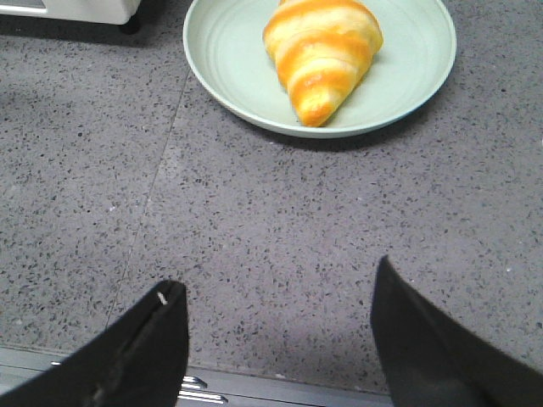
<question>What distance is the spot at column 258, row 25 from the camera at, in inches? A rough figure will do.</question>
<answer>13 inches from the camera.</answer>
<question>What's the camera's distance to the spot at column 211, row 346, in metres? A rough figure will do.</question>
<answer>Approximately 0.22 metres.</answer>
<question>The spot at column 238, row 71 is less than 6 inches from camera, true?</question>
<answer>No</answer>
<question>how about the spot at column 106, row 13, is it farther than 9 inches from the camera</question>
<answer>Yes</answer>
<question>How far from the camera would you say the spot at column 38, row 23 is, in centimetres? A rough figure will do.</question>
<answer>The spot at column 38, row 23 sits about 36 centimetres away.</answer>
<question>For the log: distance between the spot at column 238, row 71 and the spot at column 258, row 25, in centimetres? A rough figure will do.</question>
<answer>My estimate is 5 centimetres.</answer>
